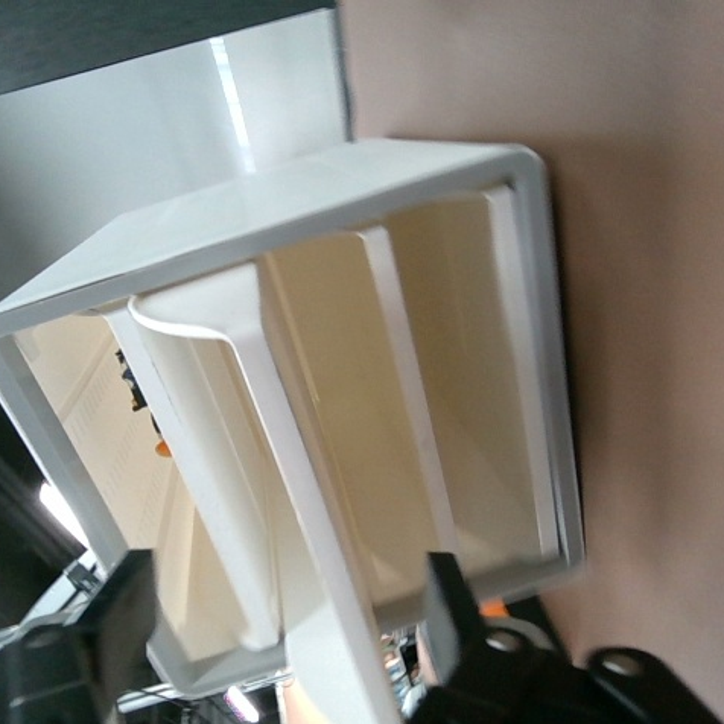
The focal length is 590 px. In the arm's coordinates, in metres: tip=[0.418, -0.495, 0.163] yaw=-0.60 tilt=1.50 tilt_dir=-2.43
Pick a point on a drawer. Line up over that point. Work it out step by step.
Drawer: at (289, 443)
Where the gripper would land: right of the picture
Gap right in the picture ≈ -0.046 m
Gap up in the picture ≈ -0.069 m
Picture right, in the arm's axes = (cos(yaw), sin(yaw)) = (cos(-0.60), sin(-0.60)) = (0.825, -0.565)
Picture up, in the arm's axes = (-sin(yaw), cos(yaw)) = (0.565, 0.825)
Move = gap right × picture right + gap up × picture up = -0.046 × (0.825, -0.565) + (-0.069) × (0.565, 0.825) = (-0.077, -0.031) m
New position = tip + move = (0.418, -0.495) + (-0.077, -0.031) = (0.341, -0.526) m
Length of the move = √((-0.077)² + (-0.031)²) = 0.083 m
Lined up before the move (within 0.02 m)? 0.083 ≥ 0.02, so no
